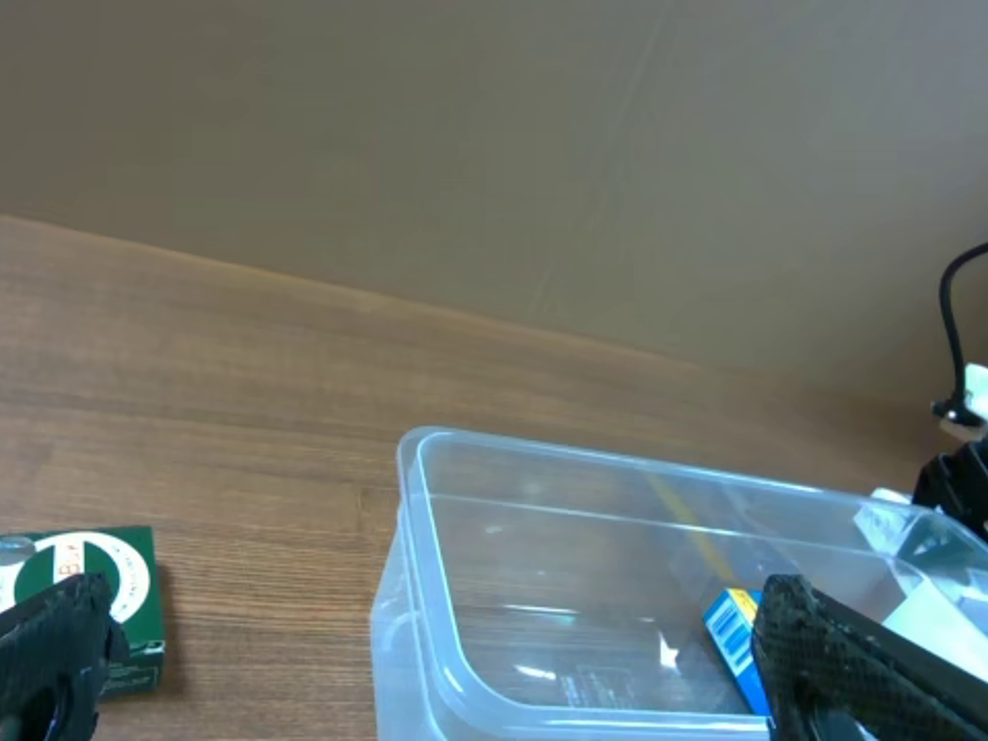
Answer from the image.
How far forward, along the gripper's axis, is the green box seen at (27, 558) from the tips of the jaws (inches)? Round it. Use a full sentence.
Only counting the approach direction, the green box seen at (27, 558) is forward of the fingertip plane by 5 in.

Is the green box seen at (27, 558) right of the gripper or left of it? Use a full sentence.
In the photo, the green box seen at (27, 558) is found to the left of the gripper.

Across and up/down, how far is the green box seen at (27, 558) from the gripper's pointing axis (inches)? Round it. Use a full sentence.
The sideways and vertical offset from the gripper's axis to the green box seen at (27, 558) is 6 in left and 4 in down.

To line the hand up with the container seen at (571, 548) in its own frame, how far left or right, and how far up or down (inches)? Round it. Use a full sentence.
The in-plane displacement from the gripper axis to the container seen at (571, 548) amounts to 3 in right and 6 in down.

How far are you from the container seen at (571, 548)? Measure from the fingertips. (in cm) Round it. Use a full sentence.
The Euclidean distance from the gripper fingertips to the container seen at (571, 548) is 25 cm.

